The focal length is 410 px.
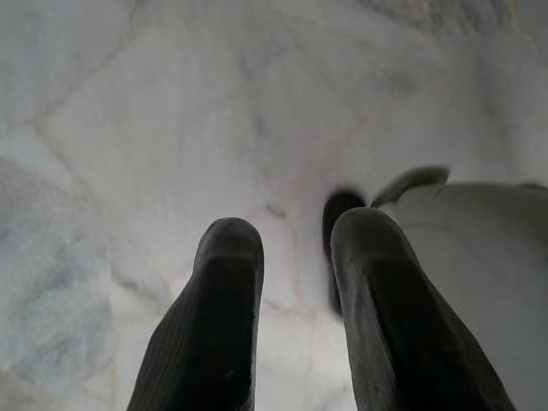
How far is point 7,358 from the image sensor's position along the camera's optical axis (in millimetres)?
658

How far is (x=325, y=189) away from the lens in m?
0.62

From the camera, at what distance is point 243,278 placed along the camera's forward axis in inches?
2.74

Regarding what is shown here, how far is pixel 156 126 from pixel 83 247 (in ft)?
0.74

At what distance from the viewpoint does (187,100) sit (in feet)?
2.04

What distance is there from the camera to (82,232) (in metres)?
0.63

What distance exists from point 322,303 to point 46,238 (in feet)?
1.47

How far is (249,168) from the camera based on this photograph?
0.61 m

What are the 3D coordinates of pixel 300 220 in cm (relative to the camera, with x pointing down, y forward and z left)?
(2.3, 62.0, -4.0)

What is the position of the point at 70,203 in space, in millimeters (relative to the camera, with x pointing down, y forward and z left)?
(-3, 630, 321)

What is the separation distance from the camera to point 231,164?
61.5cm

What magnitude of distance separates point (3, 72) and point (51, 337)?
16.98 inches

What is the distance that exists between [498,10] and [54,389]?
36.10 inches

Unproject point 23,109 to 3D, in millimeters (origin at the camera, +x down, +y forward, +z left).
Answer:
(-152, 633, 396)

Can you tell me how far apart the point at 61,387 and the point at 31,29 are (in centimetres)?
57.6

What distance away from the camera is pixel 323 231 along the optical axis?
623 millimetres

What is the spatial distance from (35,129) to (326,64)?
18.25 inches

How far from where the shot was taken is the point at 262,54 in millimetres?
612
